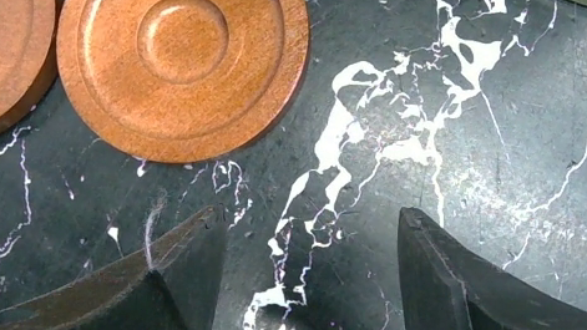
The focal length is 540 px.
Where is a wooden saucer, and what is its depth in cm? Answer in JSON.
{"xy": [182, 39], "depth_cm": 23.6}
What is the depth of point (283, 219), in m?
0.23
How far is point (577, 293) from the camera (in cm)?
22.1
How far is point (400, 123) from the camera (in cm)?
23.3
